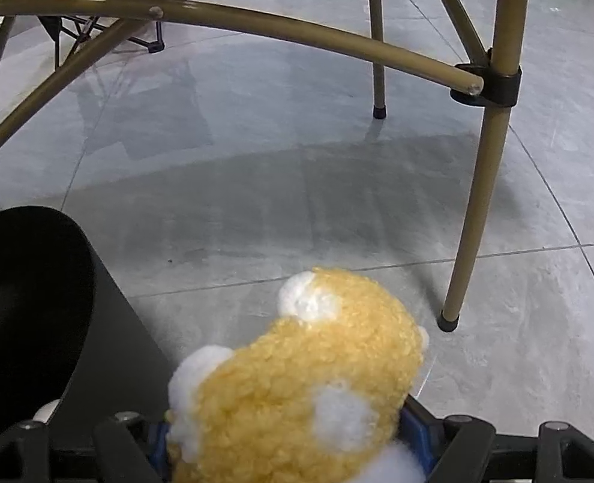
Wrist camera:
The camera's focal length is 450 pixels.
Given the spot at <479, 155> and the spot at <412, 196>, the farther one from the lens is the spot at <412, 196>.
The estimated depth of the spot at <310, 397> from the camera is 10.0 cm.
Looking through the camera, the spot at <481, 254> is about 55.5 cm away.
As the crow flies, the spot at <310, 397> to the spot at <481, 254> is 51.5 cm.
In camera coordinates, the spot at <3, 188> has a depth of 79.2 cm.
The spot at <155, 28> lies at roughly 121.3 cm from the camera.
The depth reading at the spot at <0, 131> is 26.9 cm.
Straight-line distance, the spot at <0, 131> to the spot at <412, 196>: 52.9 cm.
